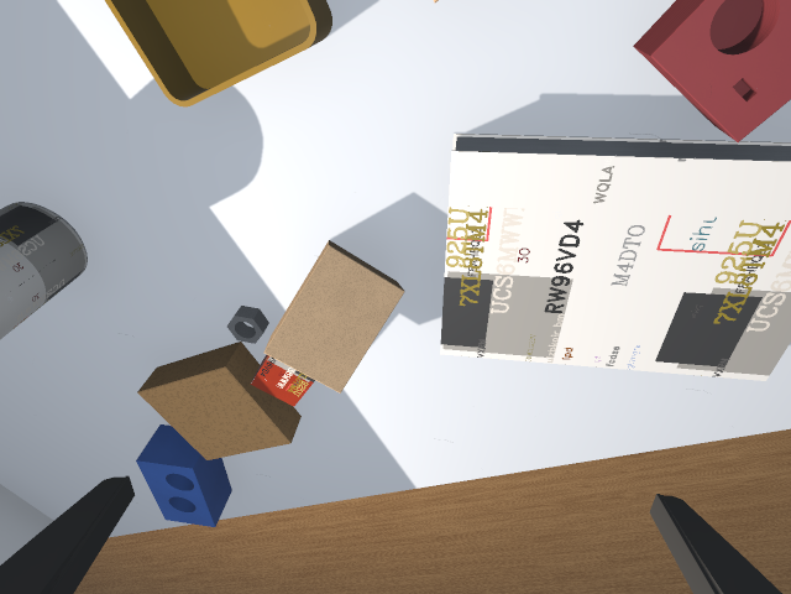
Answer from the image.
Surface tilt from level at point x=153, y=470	0 degrees
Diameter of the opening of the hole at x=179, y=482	2.8 cm
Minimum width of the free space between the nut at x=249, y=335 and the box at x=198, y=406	1.3 cm
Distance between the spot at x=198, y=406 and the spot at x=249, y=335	8.6 cm
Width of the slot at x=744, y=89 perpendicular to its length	0.5 cm
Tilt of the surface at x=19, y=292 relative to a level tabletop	90 degrees
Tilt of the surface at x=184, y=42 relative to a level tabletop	0 degrees
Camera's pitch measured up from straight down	37 degrees
